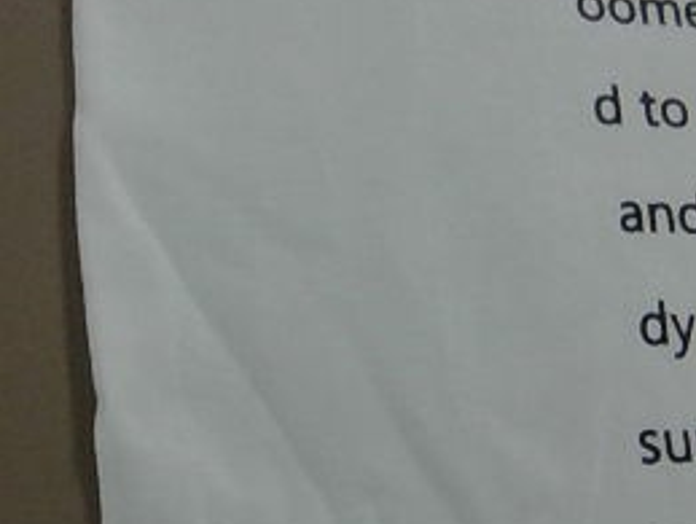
How far is pixel 302,364 from where the picture was taken? Reply in plain English.
=> Approximately 22.3 cm.
Looking at this photo, what's the depth of pixel 640,399? Reply in plain English.
=> The depth is 24.9 cm.
Range to pixel 178,87? Reply in plain English.
=> Pixel 178,87 sits about 22.3 cm away.
Tell me the distance from the camera to pixel 587,476. Reply in plain English.
=> 24.1 cm.
